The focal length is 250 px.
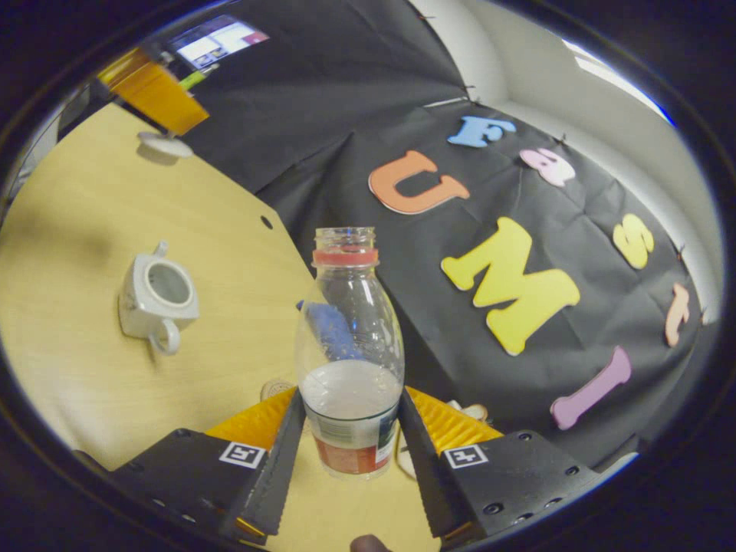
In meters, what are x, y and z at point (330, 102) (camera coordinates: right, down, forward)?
(-0.170, -0.996, 0.931)

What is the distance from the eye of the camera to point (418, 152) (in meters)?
0.98

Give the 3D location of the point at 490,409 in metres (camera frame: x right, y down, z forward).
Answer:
(0.323, 0.385, 0.489)

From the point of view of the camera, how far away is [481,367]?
54.6cm

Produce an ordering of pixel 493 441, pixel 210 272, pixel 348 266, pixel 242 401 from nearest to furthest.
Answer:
pixel 493 441 < pixel 348 266 < pixel 242 401 < pixel 210 272

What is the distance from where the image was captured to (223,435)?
0.07 m

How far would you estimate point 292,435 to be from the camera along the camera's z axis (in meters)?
0.09

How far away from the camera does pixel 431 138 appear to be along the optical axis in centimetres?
102.5

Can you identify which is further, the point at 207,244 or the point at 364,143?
the point at 364,143

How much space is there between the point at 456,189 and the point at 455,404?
79.8cm

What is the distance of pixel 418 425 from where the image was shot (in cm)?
9.2

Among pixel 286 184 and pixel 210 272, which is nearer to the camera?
pixel 210 272

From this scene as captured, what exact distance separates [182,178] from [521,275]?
0.98 m

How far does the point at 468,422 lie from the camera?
89mm

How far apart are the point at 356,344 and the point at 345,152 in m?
1.21

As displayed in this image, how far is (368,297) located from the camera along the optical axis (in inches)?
4.45

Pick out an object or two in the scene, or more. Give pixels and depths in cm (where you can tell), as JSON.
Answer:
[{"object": "teapot", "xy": [156, 295]}, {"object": "table", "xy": [77, 231]}, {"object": "bottle", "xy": [349, 360], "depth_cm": 10.6}, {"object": "lid", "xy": [164, 143]}]

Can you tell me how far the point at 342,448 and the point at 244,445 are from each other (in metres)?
0.07
